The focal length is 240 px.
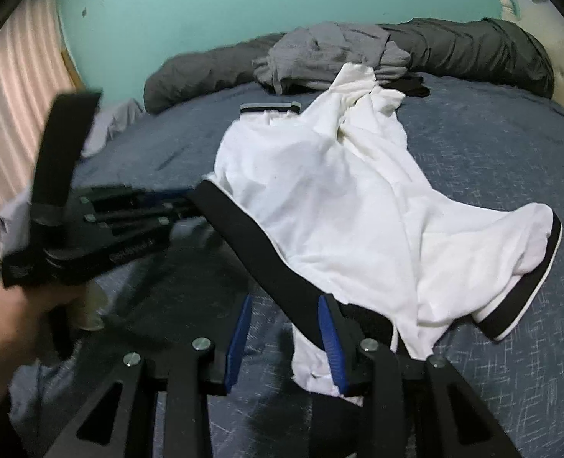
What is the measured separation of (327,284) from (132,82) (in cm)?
170.3

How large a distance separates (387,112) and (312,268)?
303 millimetres

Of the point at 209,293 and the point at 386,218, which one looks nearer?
the point at 386,218

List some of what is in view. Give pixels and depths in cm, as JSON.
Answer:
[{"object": "white shirt", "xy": [342, 207], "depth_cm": 16.8}]

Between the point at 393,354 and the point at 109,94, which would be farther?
the point at 109,94

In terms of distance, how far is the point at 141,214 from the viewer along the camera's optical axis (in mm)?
136

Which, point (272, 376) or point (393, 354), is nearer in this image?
point (393, 354)

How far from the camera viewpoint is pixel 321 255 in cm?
15.6

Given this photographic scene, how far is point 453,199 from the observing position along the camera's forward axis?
0.178 m

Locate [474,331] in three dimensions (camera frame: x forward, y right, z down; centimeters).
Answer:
(10.1, 12.1, 6.3)

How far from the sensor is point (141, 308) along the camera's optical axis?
182 mm

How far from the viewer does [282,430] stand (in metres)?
0.096

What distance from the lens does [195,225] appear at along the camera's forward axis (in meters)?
0.236

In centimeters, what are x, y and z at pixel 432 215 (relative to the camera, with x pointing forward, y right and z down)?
(15.0, 11.2, -1.1)

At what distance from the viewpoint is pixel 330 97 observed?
36.8 cm

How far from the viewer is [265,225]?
184mm

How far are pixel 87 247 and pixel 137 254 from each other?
0.032 metres
